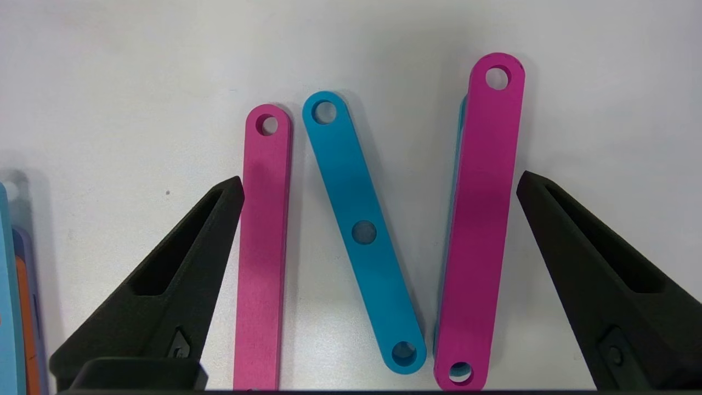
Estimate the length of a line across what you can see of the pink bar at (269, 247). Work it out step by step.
Actual size ≈ 1.8 cm
Endpoints: (240, 246), (285, 248)
Apparent size = √((285 - 240)² + (248 - 246)²) = 45 px
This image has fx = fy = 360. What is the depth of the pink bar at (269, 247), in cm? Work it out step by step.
Depth = focal length · actual size / apparent size = 360 · 1.8 / 45 = 14.4 cm
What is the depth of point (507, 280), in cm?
14.3
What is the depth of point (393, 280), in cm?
14.1
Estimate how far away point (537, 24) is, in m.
0.14
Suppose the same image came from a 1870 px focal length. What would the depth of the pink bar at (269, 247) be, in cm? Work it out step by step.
Depth = focal length · actual size / apparent size = 1870 · 1.8 / 45 = 74.8 cm
